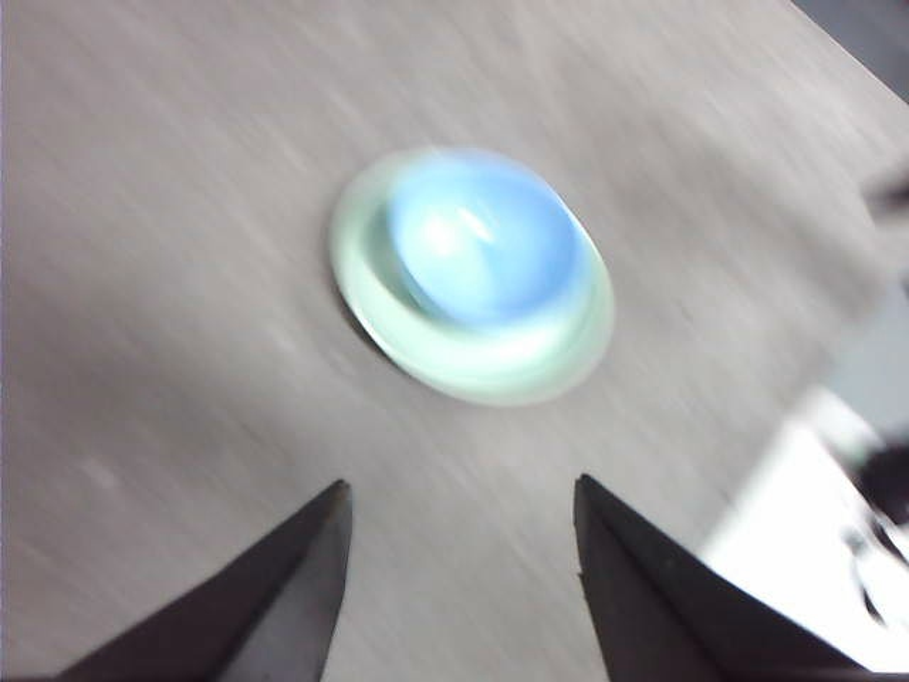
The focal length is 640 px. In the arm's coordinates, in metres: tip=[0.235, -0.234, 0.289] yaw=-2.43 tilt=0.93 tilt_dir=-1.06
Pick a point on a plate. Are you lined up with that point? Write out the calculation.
Plate: at (483, 357)
Going straight down, the gripper lands at: (335, 651)
Gap right in the picture ≈ 0.083 m
Gap up in the picture ≈ 0.188 m
Picture right, in the arm's axes = (cos(yaw), sin(yaw)) = (cos(-2.43), sin(-2.43)) = (-0.757, -0.653)
Picture up, in the arm's axes = (-sin(yaw), cos(yaw)) = (0.653, -0.757)
Move = gap right × picture right + gap up × picture up = 0.083 × (-0.757, -0.653) + 0.188 × (0.653, -0.757) = (0.060, -0.197) m
New position = tip + move = (0.235, -0.234) + (0.060, -0.197) = (0.295, -0.431) m
Distance to move = √(0.060² + (-0.197)²) = 0.206 m
Lined up (within 0.02 m)? 0.206 ≥ 0.02, so no
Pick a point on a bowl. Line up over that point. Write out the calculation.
Bowl: at (483, 246)
Going straight down, the gripper lands at: (335, 651)
Gap right in the picture ≈ 0.081 m
Gap up in the picture ≈ 0.280 m
Picture right, in the arm's axes = (cos(yaw), sin(yaw)) = (cos(-2.43), sin(-2.43)) = (-0.757, -0.653)
Picture up, in the arm's axes = (-sin(yaw), cos(yaw)) = (0.653, -0.757)
Move = gap right × picture right + gap up × picture up = 0.081 × (-0.757, -0.653) + 0.280 × (0.653, -0.757) = (0.122, -0.265) m
New position = tip + move = (0.235, -0.234) + (0.122, -0.265) = (0.357, -0.499) m
Distance to move = √(0.122² + (-0.265)²) = 0.292 m
Lined up already (within 0.02 m)? 0.292 ≥ 0.02, so no
